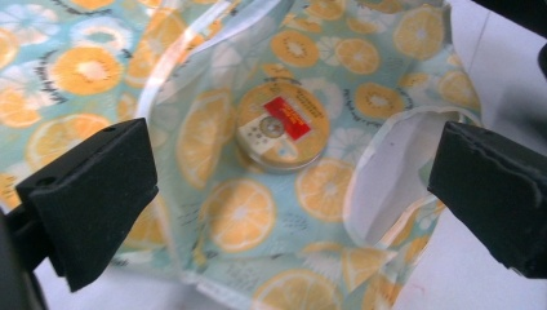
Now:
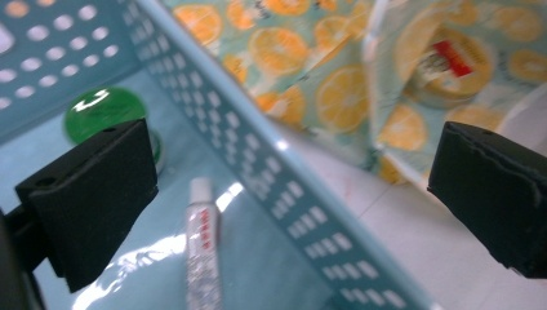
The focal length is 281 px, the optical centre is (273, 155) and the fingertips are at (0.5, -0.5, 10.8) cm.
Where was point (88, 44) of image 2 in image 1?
out of view
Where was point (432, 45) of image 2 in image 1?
[264, 106]
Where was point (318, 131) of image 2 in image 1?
[126, 257]
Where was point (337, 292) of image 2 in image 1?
out of view
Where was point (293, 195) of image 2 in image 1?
out of view
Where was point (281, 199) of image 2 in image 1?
out of view
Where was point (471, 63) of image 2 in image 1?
[308, 119]
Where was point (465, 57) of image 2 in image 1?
[301, 113]
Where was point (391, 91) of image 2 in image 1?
[187, 203]
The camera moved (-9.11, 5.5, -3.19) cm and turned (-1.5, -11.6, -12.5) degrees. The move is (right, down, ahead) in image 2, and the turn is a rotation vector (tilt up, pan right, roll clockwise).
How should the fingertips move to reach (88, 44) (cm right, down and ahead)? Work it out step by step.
Match in image 1: out of view, so can't triangulate
Estimated depth: about 18.5 cm
Right of the camera: about -12.3 cm
Down from the camera: about -7.4 cm
From the fingertips = (right, down, depth) - fingertips = (-12.3, -7.4, 18.5) - (0.5, -0.5, 10.8) = (-12.8, -6.9, 7.7) cm
Would the fingertips close on that exact spot? no
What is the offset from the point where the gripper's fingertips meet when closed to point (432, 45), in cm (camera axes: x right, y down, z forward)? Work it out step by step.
Match in image 1: (264, 106)
Lens distortion: small
Corrected for the turn = (264, 106) rotated by (1.5, 11.6, 12.5) degrees = (333, 103)
Shift in x = 333 - 432 = -99 px
Pixels from centre = 333 - 273 = 60 px
Depth = (focal length * move right - pixels from centre * move ahead) / shift = (281 * (-9.11) - 60 * (-3.19)) / (-99) = (-2559.91 - (-191.4)) / (-99) = -2368.51 / (-99) = 23.9 cm
Right of the camera: about 13.7 cm
Down from the camera: about -9.4 cm
From the fingertips = (right, down, depth) - fingertips = (13.7, -9.4, 23.9) - (0.5, -0.5, 10.8) = (13.2, -8.9, 13.1) cm
Would the fingertips close on that exact spot? no
